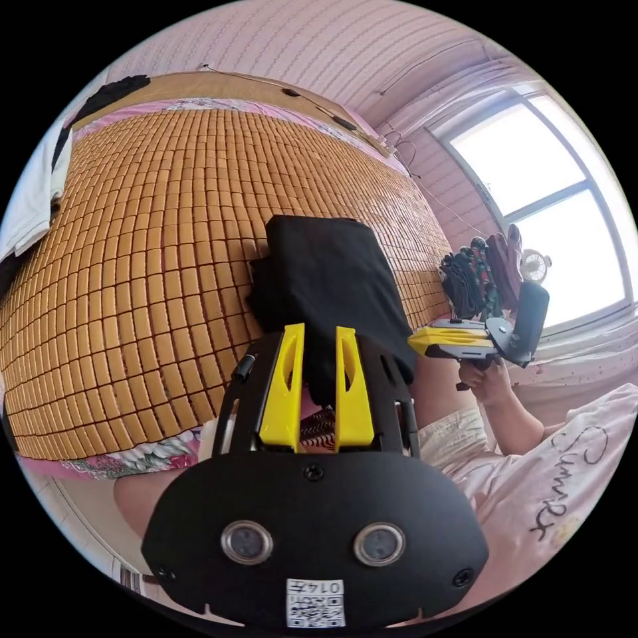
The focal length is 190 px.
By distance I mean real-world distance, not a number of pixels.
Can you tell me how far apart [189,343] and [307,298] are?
0.506 feet

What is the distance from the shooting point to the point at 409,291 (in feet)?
1.507

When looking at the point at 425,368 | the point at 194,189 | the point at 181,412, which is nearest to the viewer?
the point at 181,412

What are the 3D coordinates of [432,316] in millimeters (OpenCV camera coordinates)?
(330, -30, 507)

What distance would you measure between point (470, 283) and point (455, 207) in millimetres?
1148

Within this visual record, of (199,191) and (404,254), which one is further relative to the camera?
(404,254)

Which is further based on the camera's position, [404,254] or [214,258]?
[404,254]

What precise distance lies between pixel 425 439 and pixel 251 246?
0.446m

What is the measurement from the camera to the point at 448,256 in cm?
59.1

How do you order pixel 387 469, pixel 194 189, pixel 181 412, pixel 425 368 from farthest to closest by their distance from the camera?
pixel 425 368 > pixel 194 189 > pixel 181 412 > pixel 387 469

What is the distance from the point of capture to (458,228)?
3.754 feet

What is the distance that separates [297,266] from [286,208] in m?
0.176

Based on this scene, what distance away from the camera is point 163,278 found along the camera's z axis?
0.182 m

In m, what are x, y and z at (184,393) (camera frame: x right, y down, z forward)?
(-0.159, 0.077, 0.173)

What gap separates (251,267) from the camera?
0.251m

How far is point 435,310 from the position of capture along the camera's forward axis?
0.530 metres

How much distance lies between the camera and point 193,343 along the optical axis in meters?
0.191

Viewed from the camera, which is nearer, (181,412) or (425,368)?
(181,412)

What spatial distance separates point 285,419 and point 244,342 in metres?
0.180

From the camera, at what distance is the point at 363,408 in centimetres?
7.0

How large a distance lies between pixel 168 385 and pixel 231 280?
0.154 metres

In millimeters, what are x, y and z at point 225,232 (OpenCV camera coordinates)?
(-146, -141, 240)

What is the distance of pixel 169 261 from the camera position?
188 millimetres
